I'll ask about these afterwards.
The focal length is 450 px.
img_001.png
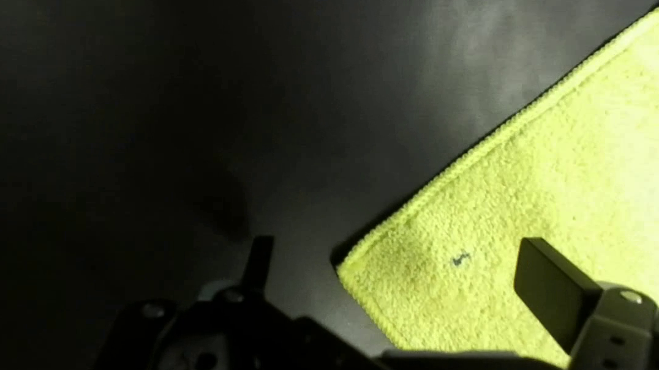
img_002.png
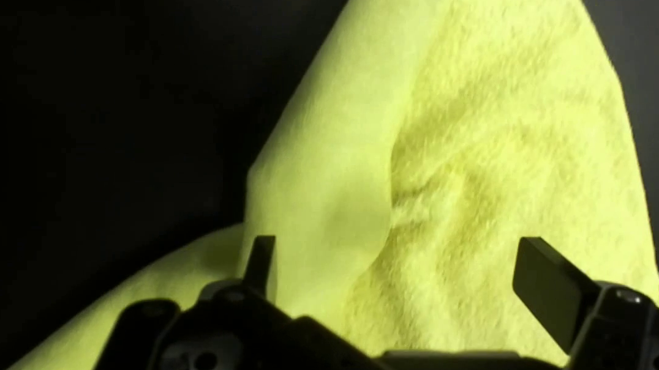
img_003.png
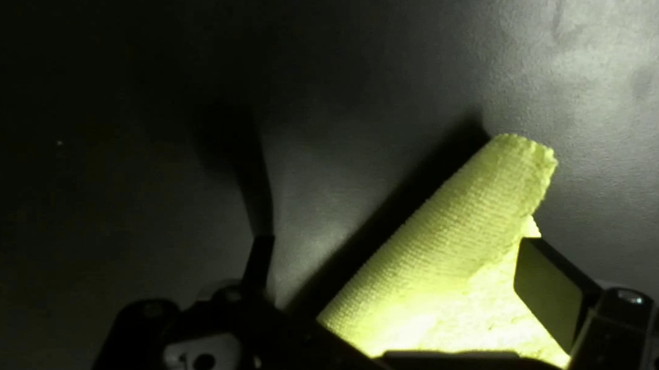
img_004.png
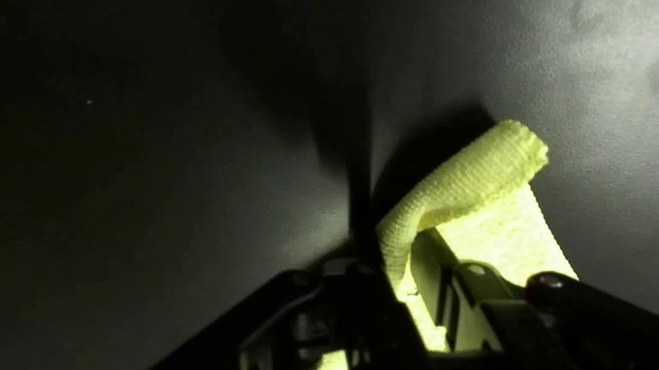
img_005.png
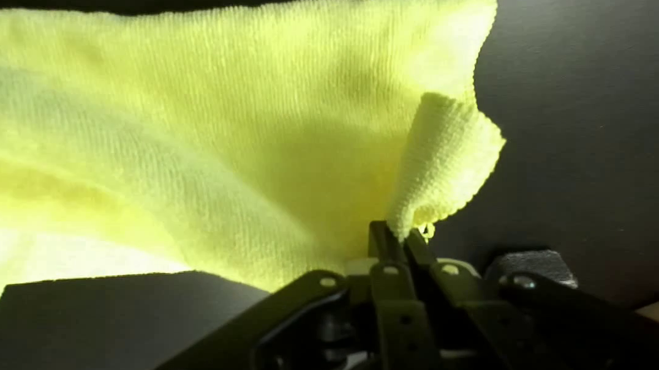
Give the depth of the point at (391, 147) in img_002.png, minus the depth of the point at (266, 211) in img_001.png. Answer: 2.7 cm
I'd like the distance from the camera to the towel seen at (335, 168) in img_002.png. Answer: Roughly 18.8 cm
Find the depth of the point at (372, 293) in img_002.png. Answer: Roughly 23.2 cm
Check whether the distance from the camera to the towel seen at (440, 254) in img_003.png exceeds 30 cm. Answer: Nope
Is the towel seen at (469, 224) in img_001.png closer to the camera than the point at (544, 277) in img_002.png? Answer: Nope
